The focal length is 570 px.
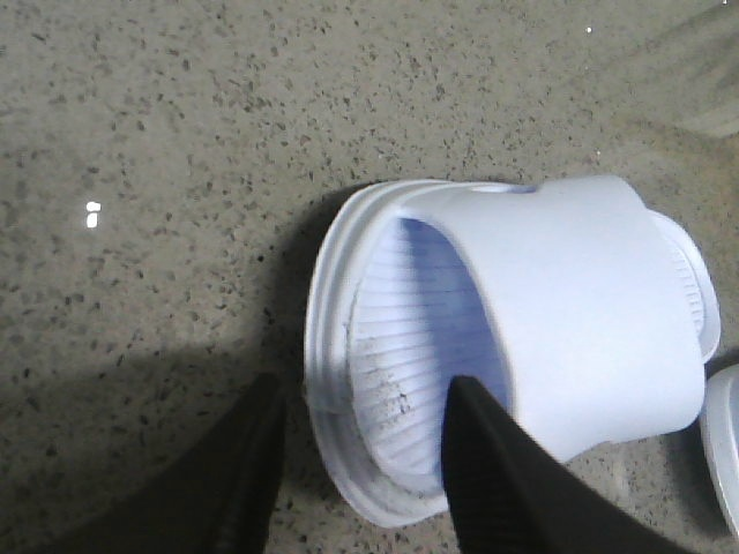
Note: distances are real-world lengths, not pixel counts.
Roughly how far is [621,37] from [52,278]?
13.96 inches

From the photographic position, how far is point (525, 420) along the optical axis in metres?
0.146

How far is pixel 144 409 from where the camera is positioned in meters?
0.132

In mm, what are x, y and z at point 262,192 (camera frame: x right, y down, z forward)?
(-31, -18, 166)

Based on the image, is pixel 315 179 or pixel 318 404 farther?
pixel 315 179

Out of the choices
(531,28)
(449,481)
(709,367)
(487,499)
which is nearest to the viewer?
(487,499)

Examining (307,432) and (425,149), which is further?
(425,149)

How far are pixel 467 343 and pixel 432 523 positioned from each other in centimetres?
6.2

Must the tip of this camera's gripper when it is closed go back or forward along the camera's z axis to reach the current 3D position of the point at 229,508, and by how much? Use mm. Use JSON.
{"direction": "back", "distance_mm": 48}

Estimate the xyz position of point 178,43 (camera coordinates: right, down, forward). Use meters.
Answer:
(-0.054, -0.059, 0.160)

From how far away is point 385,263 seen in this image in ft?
0.511

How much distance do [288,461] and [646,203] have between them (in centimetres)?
26.3

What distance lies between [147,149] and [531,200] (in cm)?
11.5

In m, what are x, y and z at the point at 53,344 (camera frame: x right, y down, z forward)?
(-0.068, 0.019, 0.124)

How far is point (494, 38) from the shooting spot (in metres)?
0.265

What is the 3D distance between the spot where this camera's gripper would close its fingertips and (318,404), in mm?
21

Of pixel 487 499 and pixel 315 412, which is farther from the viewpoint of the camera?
pixel 315 412

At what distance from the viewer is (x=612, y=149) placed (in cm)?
31.5

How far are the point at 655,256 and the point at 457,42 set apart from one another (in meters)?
0.123

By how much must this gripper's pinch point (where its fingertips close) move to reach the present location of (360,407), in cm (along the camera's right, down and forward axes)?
(-0.2, 0.4, 2.0)

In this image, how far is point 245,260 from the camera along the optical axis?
157 millimetres

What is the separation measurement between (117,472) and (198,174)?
0.075 metres

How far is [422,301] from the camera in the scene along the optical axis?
0.161m

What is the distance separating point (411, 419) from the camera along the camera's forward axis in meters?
0.148

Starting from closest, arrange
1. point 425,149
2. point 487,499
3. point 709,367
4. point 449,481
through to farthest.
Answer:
1. point 487,499
2. point 449,481
3. point 425,149
4. point 709,367

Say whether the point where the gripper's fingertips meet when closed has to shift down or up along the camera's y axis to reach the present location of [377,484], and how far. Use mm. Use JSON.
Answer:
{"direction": "down", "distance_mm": 22}

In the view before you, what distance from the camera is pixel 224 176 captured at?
159 millimetres
